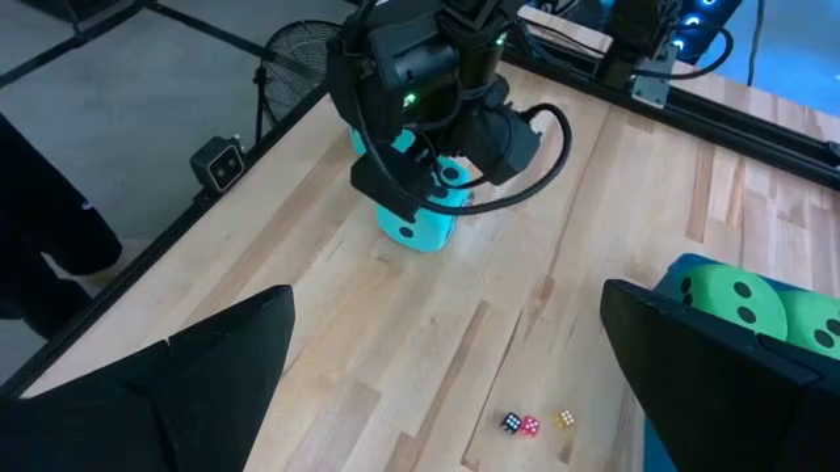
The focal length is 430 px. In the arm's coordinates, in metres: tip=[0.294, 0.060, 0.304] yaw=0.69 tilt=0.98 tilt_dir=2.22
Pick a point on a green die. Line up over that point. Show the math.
Green die: pixel (725, 290)
Where the gripper would land: (407, 467)
Gap right in the picture ≈ 0.294 m
Gap up in the picture ≈ 0.139 m
Picture right, in the arm's axes = (cos(yaw), sin(yaw)) = (cos(0.69), sin(0.69)) = (0.771, 0.637)
Picture up, in the arm's axes = (-sin(yaw), cos(yaw)) = (-0.637, 0.771)
Move = gap right * picture right + gap up * picture up = 0.294 * (0.771, 0.637) + 0.139 * (-0.637, 0.771) = (0.138, 0.294) m
Goal = tip + move = (0.294, 0.060) + (0.138, 0.294) = (0.432, 0.354) m
Length of the move = sqrt(0.138^2 + 0.294^2) = 0.325 m
Already lined up (within 0.02 m)? 0.325 >= 0.02, so no
